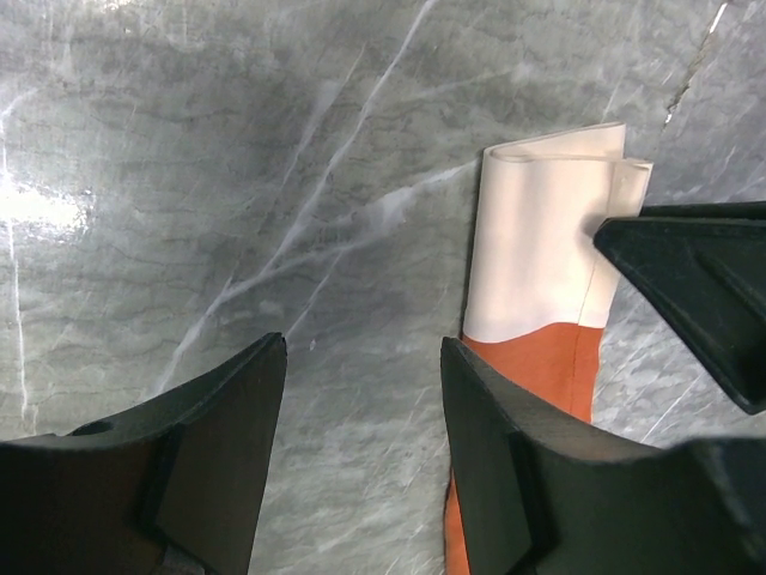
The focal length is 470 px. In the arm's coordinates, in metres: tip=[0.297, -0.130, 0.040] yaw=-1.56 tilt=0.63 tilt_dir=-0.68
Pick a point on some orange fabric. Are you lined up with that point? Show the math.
Orange fabric: pixel (552, 359)
Going straight down, the gripper lands at: (331, 307)
Gap right in the picture ≈ 0.100 m
Gap up in the picture ≈ -0.040 m
Picture right, in the arm's axes = (cos(yaw), sin(yaw)) = (cos(-1.56), sin(-1.56)) = (0.011, -1.000)
Picture up, in the arm's axes = (-sin(yaw), cos(yaw)) = (1.000, 0.011)
Move = gap right · picture right + gap up · picture up = 0.100 · (0.011, -1.000) + (-0.040) · (1.000, 0.011) = (-0.039, -0.100) m
Target = tip + move = (0.297, -0.130) + (-0.039, -0.100) = (0.258, -0.230) m
Distance to move = √((-0.039)² + (-0.100)²) = 0.107 m
Lined up (within 0.02 m)? 0.107 ≥ 0.02, so no
